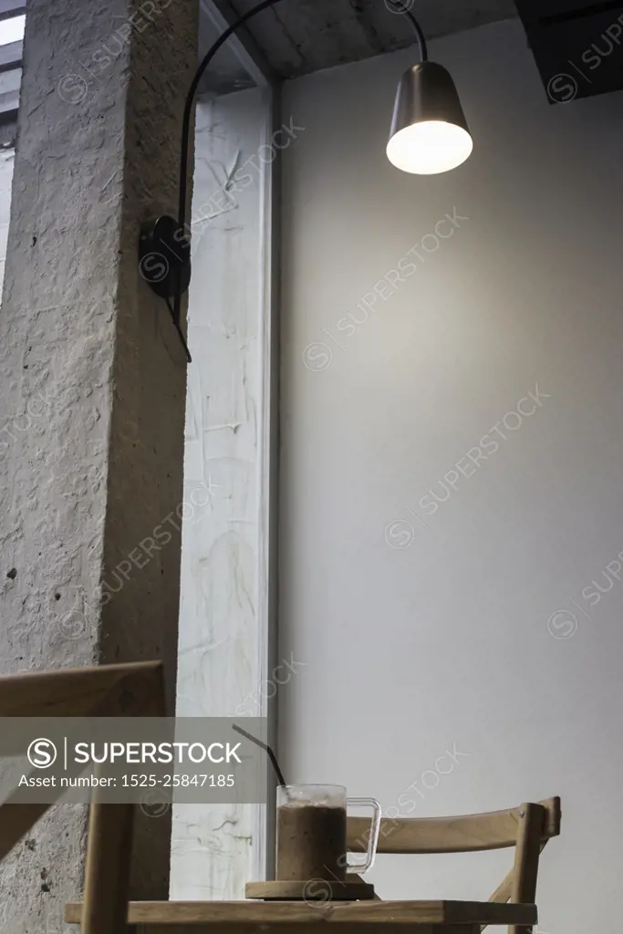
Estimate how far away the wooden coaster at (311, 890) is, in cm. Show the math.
Edges: (245, 889), (374, 890)
True span ≈ 16.1 cm
Apparent span = √((374 − 245)² + (890 − 889)²) = 129 px
Focal length ≈ 970 px
Distance from the camera = focal length × true span ÷ apparent span = 970 × 16.1 ÷ 129 = 121.1 cm
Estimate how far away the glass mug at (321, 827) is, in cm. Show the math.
Edges: (276, 833), (379, 833)
True span ≈ 13.8 cm
Apparent span = 379 − 276 = 103 px
Distance from the camera = focal length × true span ÷ apparent span = 970 × 13.8 ÷ 103 = 130.0 cm
